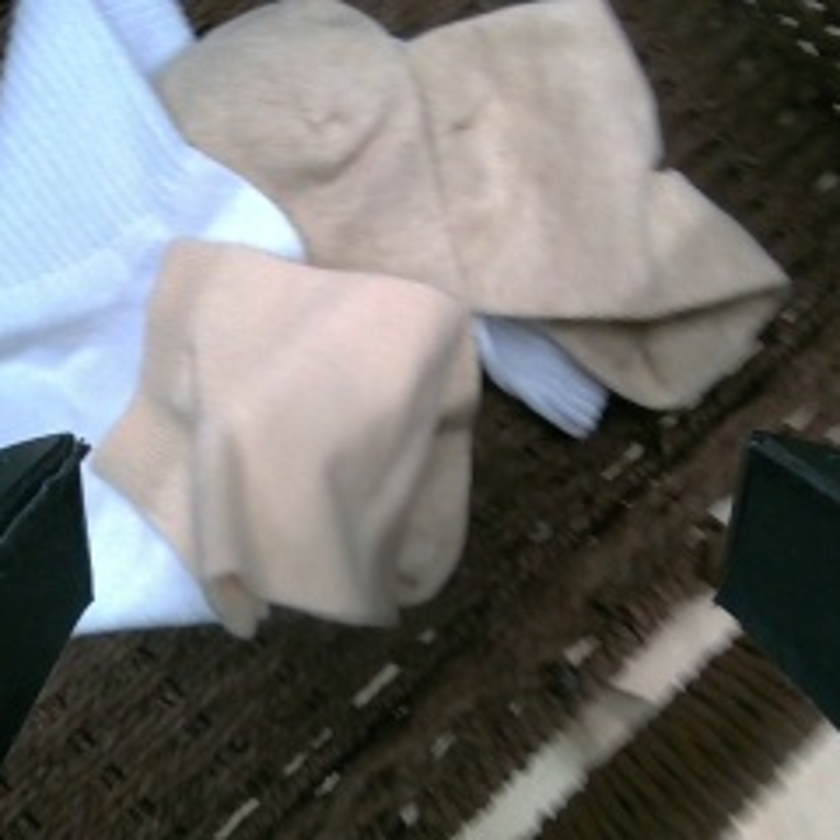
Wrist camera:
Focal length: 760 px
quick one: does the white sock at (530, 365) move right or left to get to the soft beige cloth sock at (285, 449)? left
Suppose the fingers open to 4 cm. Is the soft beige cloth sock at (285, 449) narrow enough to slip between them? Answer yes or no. No.
